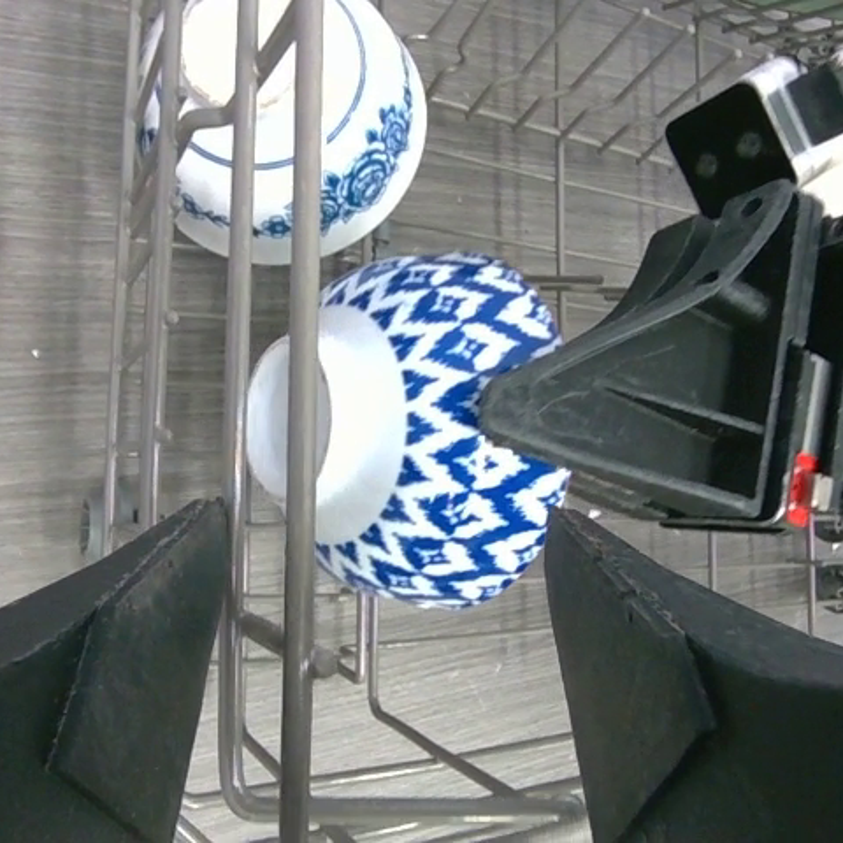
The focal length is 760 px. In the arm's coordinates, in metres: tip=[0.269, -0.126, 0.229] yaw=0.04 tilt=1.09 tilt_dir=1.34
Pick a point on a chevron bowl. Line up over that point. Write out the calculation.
Chevron bowl: at (436, 501)
Going straight down, the gripper lands at: (169, 529)
Error right in the image ≈ 0.032 m
Error up in the image ≈ 0.006 m
Image right, in the arm's axes = (cos(yaw), sin(yaw)) = (cos(0.04), sin(0.04)) = (0.999, 0.040)
Image up, in the arm's axes = (-sin(yaw), cos(yaw)) = (-0.040, 0.999)
Move = error right × image right + error up × image up = 0.032 × (0.999, 0.040) + 0.006 × (-0.040, 0.999) = (0.032, 0.007) m
New position = tip + move = (0.269, -0.126) + (0.032, 0.007) = (0.301, -0.119) m
Distance to move = √(0.032² + 0.007²) = 0.033 m
Already lined up (within 0.02 m)? 0.033 ≥ 0.02, so no
